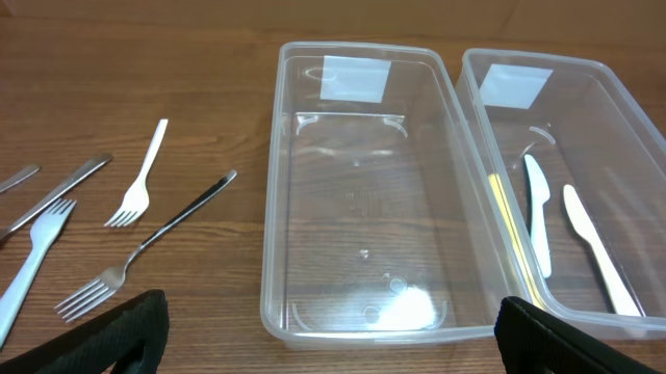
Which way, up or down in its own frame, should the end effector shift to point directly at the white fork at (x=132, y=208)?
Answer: down
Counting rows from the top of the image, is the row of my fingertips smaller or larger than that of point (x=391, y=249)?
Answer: larger
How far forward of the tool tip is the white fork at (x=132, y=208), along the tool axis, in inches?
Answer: roughly 9.2 in
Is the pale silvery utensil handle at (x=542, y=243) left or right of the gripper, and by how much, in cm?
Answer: right by 22.4 cm
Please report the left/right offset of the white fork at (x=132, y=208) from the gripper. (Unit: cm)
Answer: left by 20.9 cm
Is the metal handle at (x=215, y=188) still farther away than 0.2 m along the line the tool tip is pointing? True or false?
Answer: true
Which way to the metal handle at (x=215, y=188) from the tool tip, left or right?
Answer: left
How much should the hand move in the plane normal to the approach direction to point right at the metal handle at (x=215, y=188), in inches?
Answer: left by 5.1 in; down by 3.7 in
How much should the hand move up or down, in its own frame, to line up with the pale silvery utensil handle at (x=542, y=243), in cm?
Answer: down by 14.0 cm
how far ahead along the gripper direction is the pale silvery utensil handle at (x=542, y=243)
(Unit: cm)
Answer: roughly 22.7 cm
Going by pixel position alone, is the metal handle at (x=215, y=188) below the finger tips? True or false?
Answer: false
